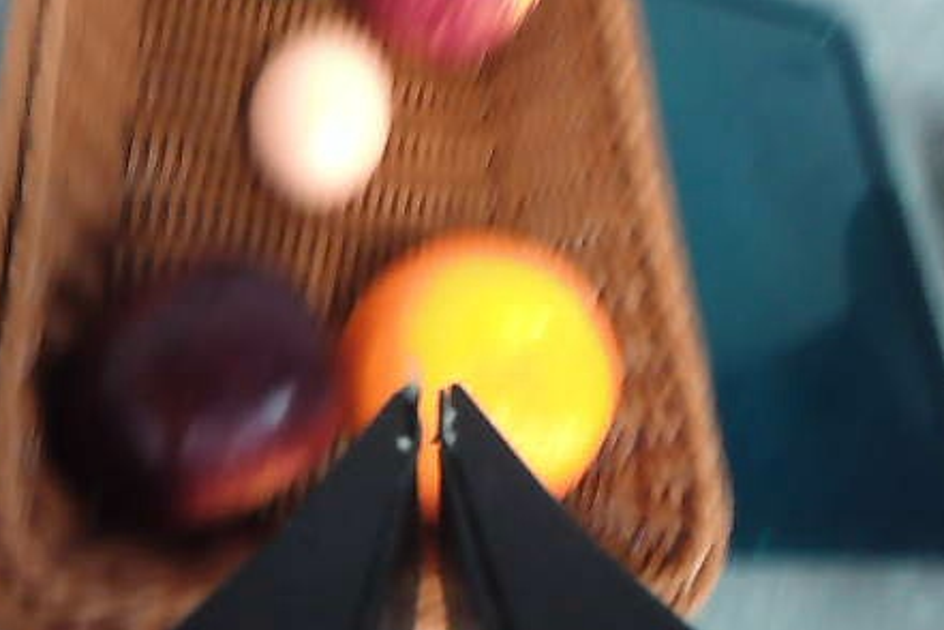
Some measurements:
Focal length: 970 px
Which is the far one, the dark purple-red round fruit seen at (193, 408) or the bright orange round fruit seen at (489, 313)?
bright orange round fruit
distance from camera to the basket seen at (118, 174) in inches? Leave out the unit.
11.4
1 inch: is the dark purple-red round fruit seen at (193, 408) wider than that? Reply YES or NO.
YES
